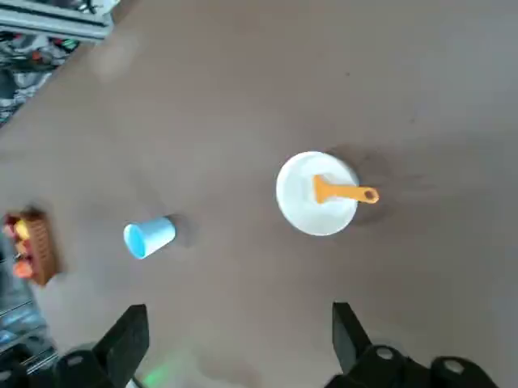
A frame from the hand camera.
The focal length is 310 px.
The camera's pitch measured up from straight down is 38 degrees.
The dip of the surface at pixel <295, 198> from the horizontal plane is 47 degrees.
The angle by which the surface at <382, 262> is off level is 0 degrees.
